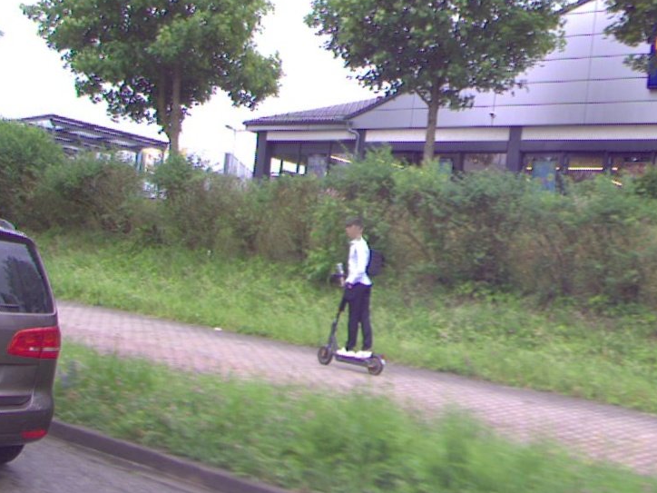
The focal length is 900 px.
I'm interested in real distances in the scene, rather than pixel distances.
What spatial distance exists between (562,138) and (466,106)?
4859 millimetres

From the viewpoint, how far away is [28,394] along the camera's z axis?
532cm

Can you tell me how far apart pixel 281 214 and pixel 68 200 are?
25.2 ft

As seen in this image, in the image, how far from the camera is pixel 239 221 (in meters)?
21.4

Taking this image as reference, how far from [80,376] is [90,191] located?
20.0 m

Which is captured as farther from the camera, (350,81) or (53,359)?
(350,81)

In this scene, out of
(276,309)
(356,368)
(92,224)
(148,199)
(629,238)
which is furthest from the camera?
(92,224)

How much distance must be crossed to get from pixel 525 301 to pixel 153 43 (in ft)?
64.5

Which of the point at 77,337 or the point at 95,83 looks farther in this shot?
the point at 95,83

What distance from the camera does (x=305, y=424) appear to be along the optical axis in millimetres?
6549

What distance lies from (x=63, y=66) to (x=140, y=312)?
11.1 meters

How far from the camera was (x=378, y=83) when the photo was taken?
74.0ft

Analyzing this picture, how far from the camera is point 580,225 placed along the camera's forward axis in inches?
567

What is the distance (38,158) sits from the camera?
28.0 m

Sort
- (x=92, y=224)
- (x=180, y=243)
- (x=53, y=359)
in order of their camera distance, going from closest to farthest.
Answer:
(x=53, y=359)
(x=180, y=243)
(x=92, y=224)

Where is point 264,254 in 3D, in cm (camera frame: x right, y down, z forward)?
(-139, 20, 2139)

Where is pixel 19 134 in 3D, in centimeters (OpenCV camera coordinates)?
(-875, -306, 2839)

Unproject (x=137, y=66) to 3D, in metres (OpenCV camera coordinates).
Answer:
(-5.30, -4.94, 27.62)

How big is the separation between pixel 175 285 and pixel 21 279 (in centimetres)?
1523

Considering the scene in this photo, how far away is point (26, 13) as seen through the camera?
27870 millimetres

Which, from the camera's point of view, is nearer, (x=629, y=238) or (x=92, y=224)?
(x=629, y=238)

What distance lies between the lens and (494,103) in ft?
92.3

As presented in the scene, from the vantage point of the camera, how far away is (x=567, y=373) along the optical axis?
12.0 meters
